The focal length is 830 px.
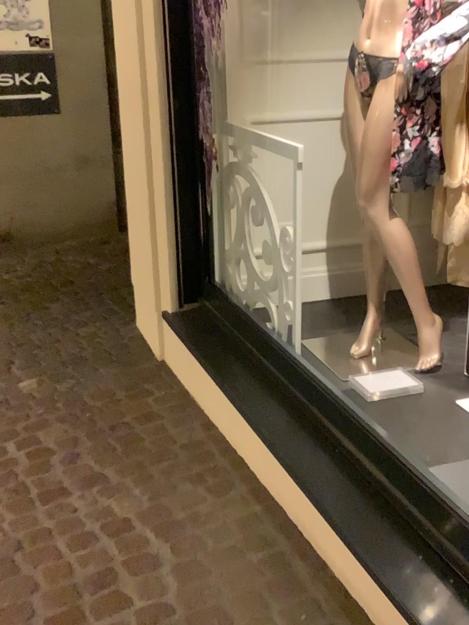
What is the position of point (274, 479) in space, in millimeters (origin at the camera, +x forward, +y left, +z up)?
(2488, -119, -493)

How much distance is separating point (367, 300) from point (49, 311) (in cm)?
193

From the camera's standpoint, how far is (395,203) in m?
3.38

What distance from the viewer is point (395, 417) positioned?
2.97 m

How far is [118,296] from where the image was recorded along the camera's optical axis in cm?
460

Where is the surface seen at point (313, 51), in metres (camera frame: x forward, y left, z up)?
(3.27, -0.32, 1.05)

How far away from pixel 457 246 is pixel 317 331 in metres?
0.85

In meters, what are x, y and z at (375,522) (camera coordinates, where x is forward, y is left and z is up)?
(1.99, -0.34, -0.50)

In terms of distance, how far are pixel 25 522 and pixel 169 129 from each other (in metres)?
1.61

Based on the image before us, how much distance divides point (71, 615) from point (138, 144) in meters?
1.98

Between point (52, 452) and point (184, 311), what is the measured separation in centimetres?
79

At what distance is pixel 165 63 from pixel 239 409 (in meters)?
1.42

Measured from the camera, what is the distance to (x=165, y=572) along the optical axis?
2227 millimetres

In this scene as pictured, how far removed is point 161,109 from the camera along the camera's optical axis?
130 inches

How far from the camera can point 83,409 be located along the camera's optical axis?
10.9 feet

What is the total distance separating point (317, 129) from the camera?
3.38 m

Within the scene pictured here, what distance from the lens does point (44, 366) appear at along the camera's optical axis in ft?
12.4

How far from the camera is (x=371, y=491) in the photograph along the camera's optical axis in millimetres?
2091
